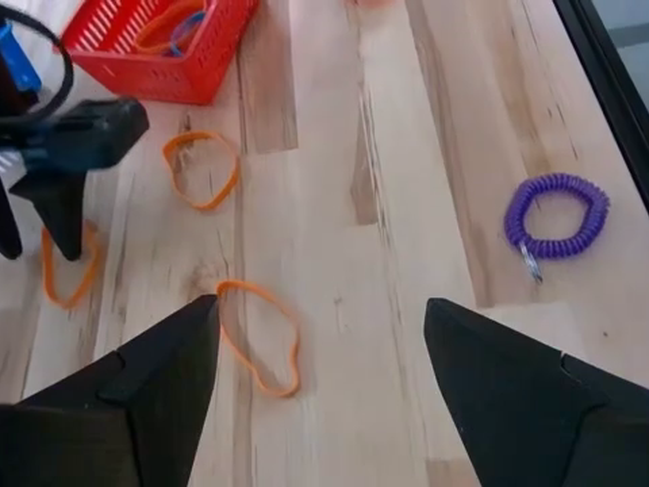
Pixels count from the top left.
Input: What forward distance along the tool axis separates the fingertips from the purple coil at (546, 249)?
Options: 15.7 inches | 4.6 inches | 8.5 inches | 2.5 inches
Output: 4.6 inches
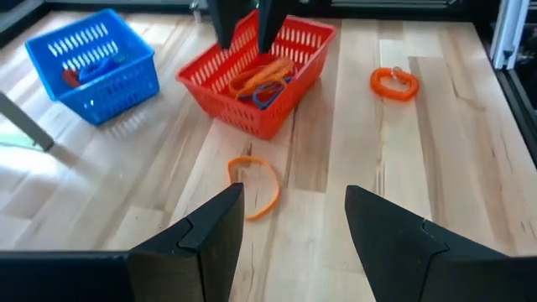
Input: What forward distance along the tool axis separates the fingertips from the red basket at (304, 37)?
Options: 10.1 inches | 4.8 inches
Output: 10.1 inches
